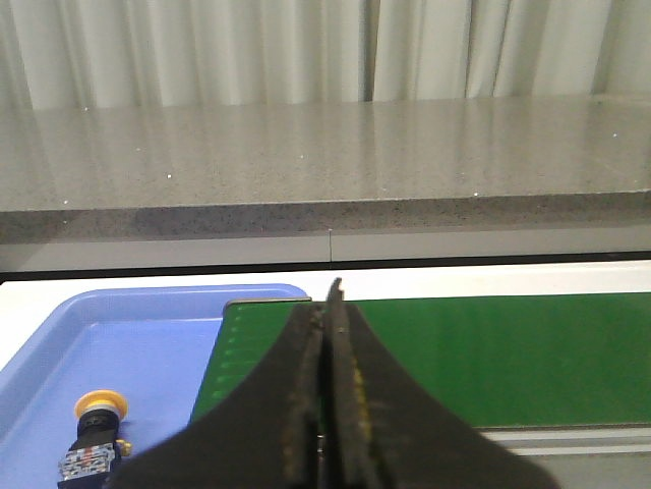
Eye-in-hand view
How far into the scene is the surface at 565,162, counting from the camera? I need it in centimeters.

70.3

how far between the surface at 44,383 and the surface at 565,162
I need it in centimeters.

67.8

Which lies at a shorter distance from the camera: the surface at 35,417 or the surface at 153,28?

surface at 35,417

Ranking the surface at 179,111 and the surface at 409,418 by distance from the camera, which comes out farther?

surface at 179,111

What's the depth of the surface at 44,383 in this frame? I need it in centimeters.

45.3

